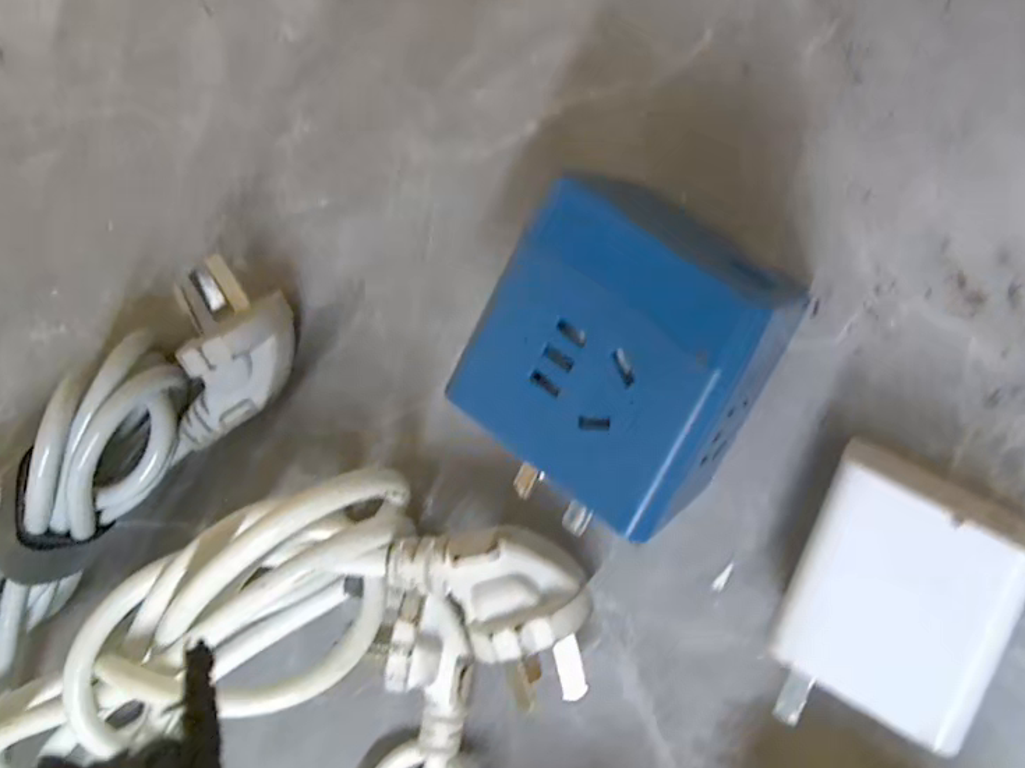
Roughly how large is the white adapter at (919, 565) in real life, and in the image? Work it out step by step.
Actual size ≈ 5.4 cm
Opposite edges: (860, 710), (952, 486)
Apparent size = √((952 - 860)² + (710 - 486)²) = 242 px
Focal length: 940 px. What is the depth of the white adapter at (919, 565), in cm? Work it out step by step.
Distance = focal length · actual size / apparent size = 940 · 5.4 / 242 = 21.0 cm
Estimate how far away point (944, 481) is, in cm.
24.2
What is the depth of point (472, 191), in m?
0.287
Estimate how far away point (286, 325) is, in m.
0.296
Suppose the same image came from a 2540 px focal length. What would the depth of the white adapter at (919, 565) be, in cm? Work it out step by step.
Distance = focal length · actual size / apparent size = 2540 · 5.4 / 242 = 56.7 cm
